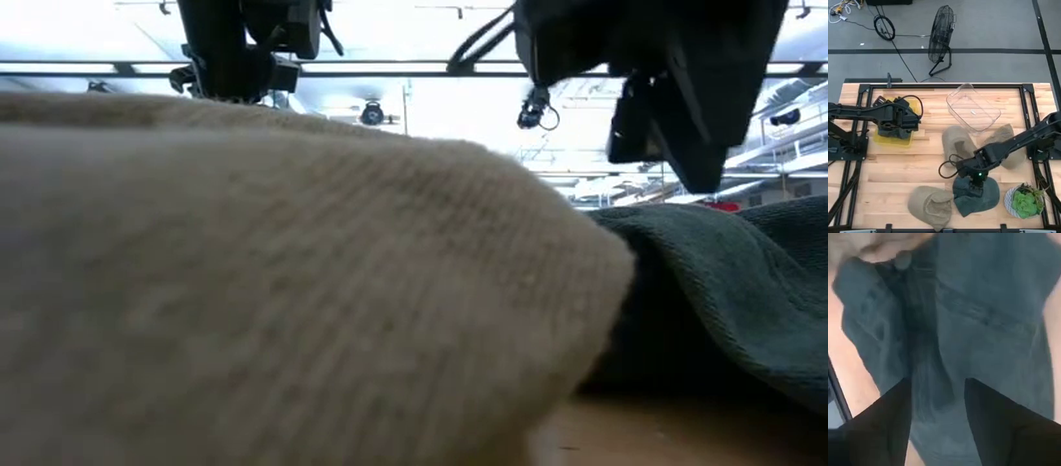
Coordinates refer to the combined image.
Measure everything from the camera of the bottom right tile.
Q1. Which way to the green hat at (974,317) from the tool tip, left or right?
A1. right

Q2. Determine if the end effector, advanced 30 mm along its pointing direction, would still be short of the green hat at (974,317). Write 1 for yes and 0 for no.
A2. 1

